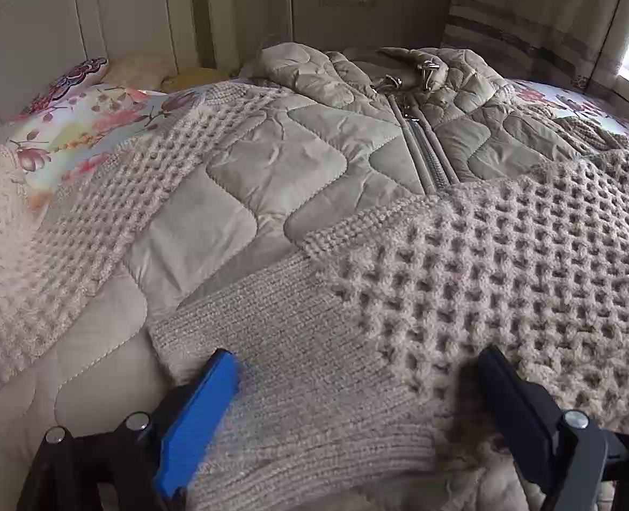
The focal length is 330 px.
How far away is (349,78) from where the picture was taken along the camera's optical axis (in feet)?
0.859

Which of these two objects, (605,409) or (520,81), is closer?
(605,409)

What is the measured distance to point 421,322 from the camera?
0.119m

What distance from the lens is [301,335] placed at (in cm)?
12.3

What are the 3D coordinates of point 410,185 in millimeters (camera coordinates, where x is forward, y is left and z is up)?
(185, -56, 41)

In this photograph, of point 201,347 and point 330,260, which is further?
point 330,260

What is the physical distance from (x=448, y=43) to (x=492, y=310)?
2.879ft

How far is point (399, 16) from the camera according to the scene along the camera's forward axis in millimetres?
840

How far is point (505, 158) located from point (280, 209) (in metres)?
0.159

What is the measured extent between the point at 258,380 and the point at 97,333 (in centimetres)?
7.8

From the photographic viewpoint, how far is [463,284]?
0.415 ft

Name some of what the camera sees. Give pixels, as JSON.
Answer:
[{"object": "white carved headboard", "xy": [36, 20]}]

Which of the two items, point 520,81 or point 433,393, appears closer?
point 433,393

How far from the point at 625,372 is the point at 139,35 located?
1.193 metres

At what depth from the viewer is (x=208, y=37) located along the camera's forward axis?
2.669 feet

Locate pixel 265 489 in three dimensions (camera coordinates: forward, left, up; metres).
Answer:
(0.082, 0.017, -0.070)

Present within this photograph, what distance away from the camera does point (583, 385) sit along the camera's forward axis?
0.291 feet

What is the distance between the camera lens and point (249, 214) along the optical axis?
0.558ft
